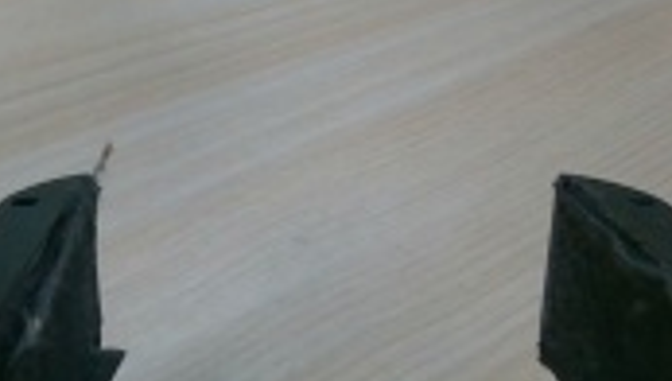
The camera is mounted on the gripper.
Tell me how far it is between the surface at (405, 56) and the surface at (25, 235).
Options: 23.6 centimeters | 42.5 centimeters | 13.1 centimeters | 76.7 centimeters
13.1 centimeters
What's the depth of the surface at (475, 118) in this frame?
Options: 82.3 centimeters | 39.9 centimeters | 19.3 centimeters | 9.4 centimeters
19.3 centimeters
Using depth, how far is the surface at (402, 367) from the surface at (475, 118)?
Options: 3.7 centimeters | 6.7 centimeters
6.7 centimeters
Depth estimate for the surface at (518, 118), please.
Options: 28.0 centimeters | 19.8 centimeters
19.8 centimeters
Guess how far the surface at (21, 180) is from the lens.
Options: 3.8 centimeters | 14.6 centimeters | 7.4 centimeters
14.6 centimeters
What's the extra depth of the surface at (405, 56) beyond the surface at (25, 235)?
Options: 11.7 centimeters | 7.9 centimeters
11.7 centimeters
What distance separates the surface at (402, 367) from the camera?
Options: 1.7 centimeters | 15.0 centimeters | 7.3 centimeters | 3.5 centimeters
15.0 centimeters
